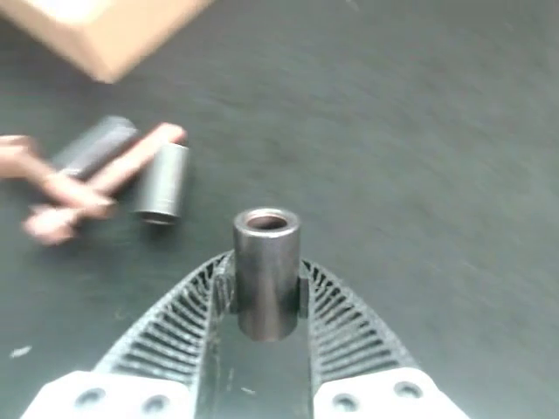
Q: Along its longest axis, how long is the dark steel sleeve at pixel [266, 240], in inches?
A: 1.5 inches
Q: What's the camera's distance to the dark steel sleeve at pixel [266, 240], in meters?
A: 0.104 meters
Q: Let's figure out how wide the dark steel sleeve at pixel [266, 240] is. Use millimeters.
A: 18 millimeters
